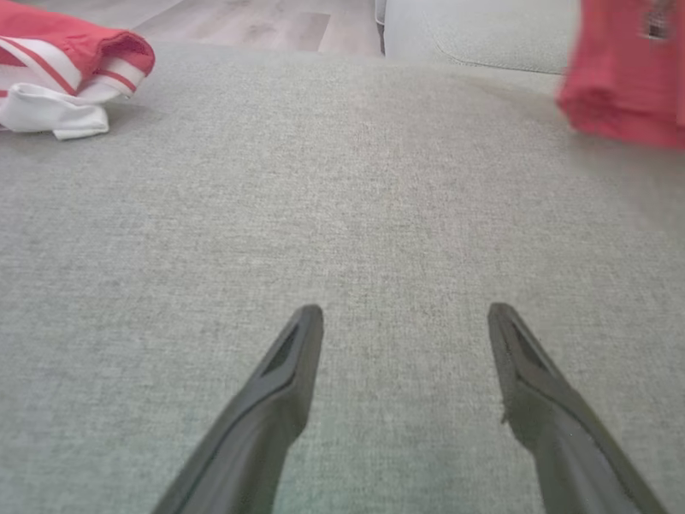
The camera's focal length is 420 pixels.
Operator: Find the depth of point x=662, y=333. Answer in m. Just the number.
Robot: 0.144
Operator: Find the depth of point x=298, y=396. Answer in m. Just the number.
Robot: 0.082
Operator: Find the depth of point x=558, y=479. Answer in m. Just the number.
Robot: 0.063
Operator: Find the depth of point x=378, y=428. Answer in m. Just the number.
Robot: 0.124
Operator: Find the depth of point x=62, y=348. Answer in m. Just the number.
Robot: 0.145
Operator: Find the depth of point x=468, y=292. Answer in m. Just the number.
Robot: 0.158
